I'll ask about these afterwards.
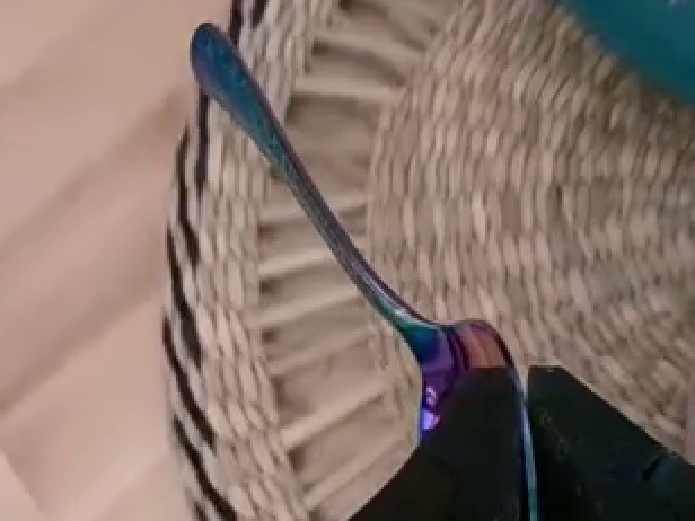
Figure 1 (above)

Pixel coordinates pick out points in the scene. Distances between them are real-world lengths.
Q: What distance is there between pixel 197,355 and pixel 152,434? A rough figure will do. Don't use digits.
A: One inch.
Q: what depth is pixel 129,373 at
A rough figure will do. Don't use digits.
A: Nine inches.
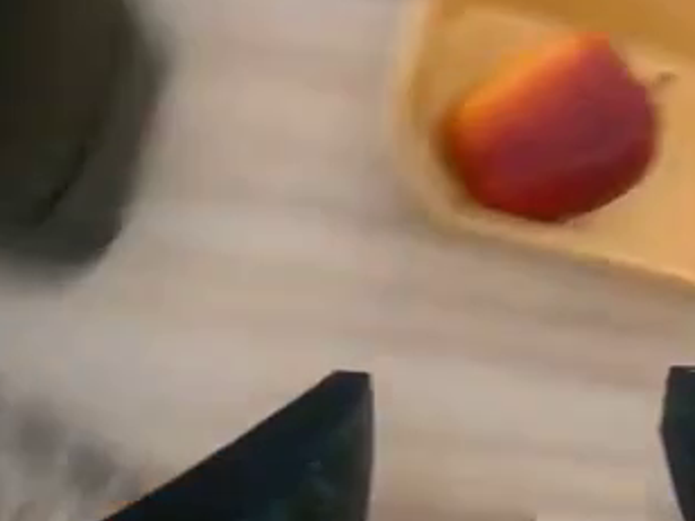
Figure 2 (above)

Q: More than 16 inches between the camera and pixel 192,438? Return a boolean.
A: False
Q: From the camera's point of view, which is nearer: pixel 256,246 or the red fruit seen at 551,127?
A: The red fruit seen at 551,127.
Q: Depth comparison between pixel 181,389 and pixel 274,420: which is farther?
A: Pixel 181,389.
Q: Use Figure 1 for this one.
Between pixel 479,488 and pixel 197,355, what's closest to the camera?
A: Pixel 479,488.
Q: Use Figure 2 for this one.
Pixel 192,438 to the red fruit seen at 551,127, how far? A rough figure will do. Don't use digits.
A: Seven inches.
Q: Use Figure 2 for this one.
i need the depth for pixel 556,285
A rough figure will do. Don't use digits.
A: Thirteen inches.
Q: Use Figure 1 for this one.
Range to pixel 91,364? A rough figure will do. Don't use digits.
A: Nine inches.
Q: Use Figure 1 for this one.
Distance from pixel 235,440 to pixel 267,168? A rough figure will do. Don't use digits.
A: Three inches.
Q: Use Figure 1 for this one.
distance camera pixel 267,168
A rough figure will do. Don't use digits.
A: Nine inches.
